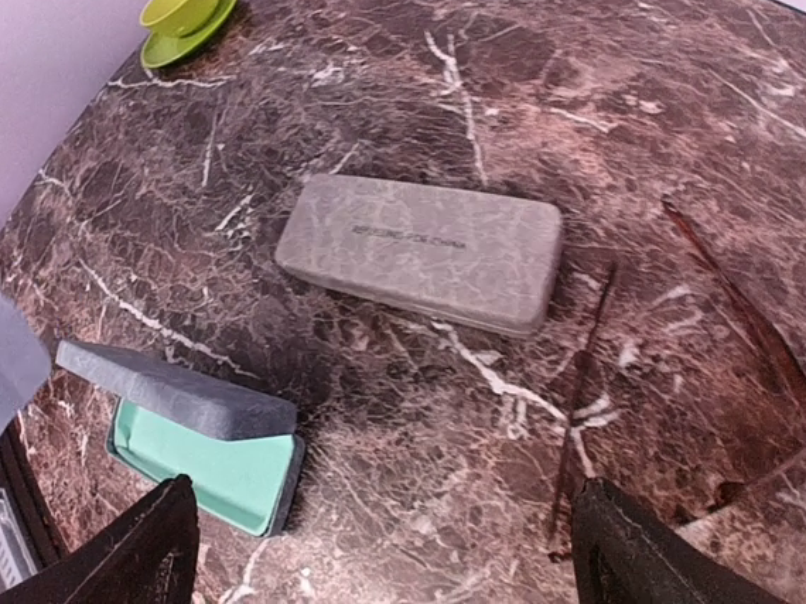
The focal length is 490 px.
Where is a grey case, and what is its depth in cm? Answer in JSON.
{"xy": [470, 258], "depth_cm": 24.2}
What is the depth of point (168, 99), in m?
0.485
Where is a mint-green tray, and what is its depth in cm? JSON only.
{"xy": [243, 480], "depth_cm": 27.1}
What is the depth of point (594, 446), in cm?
21.4
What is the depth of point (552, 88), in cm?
30.7
